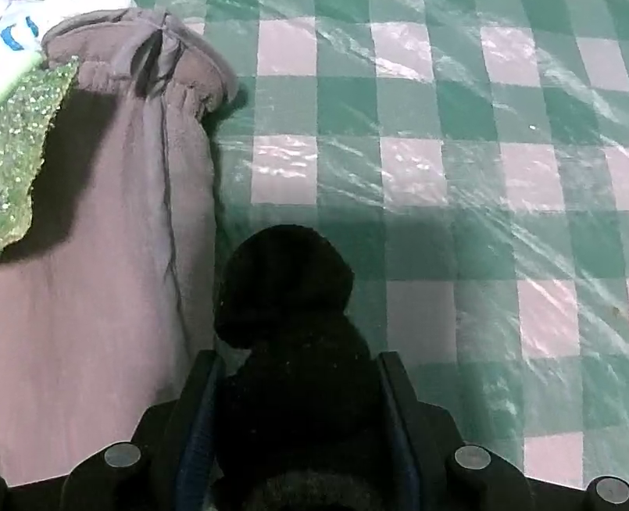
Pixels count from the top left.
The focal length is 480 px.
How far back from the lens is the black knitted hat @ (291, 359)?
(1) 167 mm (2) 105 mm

2

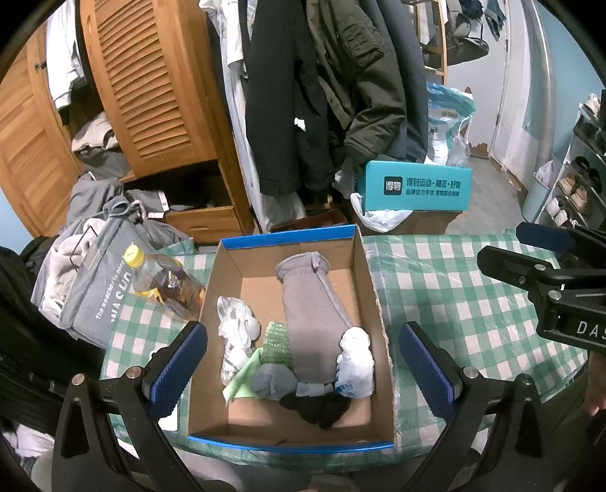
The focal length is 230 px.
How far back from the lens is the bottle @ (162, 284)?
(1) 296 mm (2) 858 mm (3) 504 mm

1

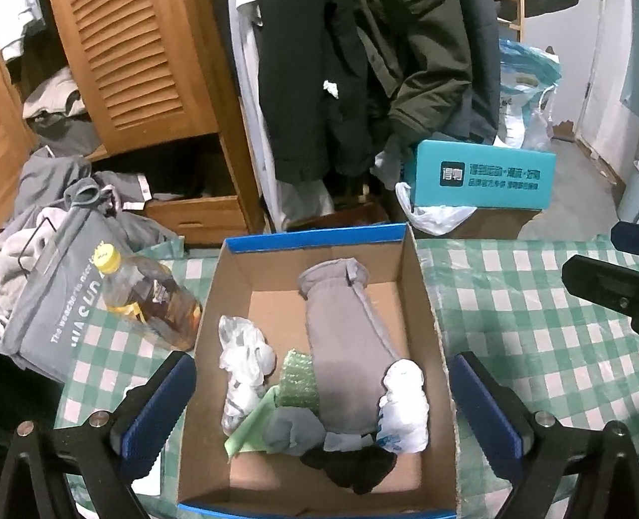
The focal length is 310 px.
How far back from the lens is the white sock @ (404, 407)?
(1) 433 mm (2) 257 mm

2

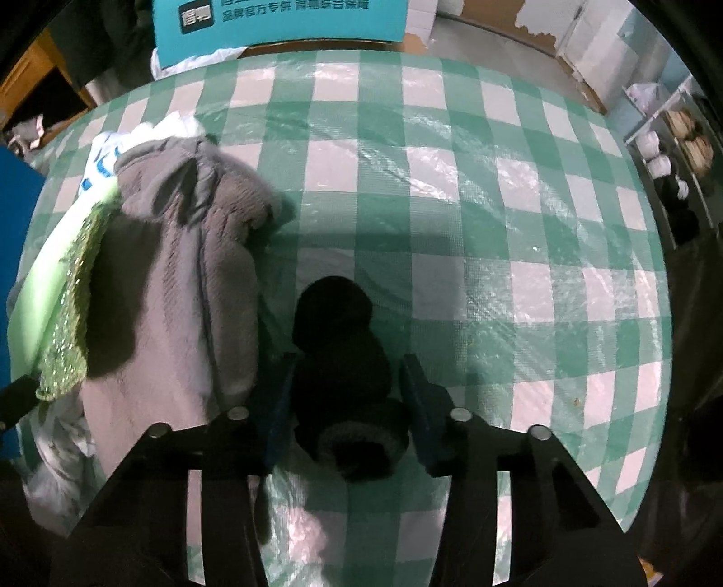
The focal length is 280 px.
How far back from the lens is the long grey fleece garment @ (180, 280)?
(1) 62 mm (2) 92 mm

2

